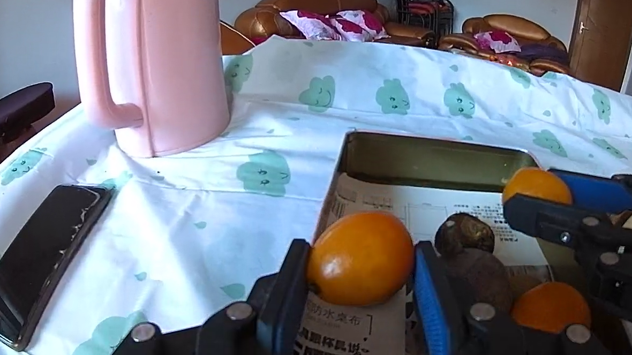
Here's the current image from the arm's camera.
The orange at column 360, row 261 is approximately 37 millimetres in width.
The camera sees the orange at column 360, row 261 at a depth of 104 millimetres.
